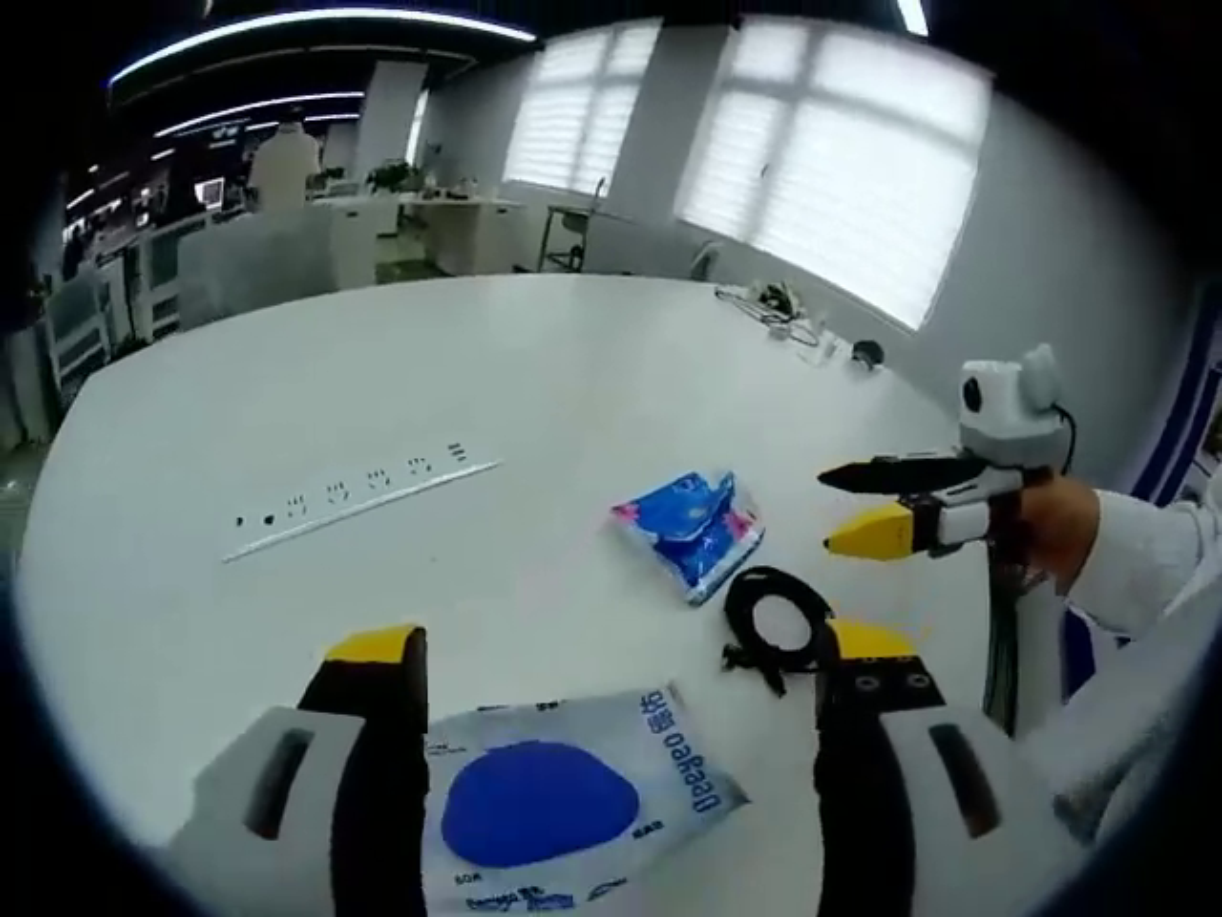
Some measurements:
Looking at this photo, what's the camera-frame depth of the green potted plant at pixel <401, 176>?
~2.275 m.
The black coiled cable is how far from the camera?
~0.321 m.
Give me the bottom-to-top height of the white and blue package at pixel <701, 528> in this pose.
~0.034 m.
